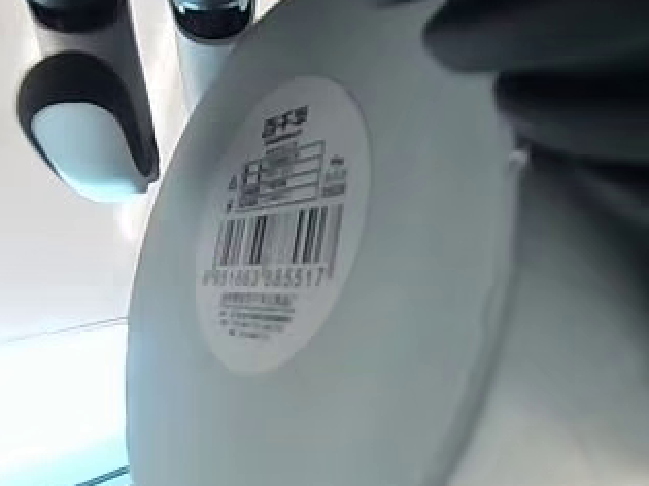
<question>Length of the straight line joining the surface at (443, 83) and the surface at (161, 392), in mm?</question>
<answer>I'd say 66mm.</answer>
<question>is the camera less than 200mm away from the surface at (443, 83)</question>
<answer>Yes</answer>
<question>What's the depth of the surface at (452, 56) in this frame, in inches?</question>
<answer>Around 3in.</answer>
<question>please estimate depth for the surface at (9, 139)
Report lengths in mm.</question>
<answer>Close to 604mm.</answer>
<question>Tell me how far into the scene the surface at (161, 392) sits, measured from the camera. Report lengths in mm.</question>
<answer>The surface at (161, 392) sits about 102mm away.</answer>
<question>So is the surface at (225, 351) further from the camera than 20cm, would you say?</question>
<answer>No</answer>
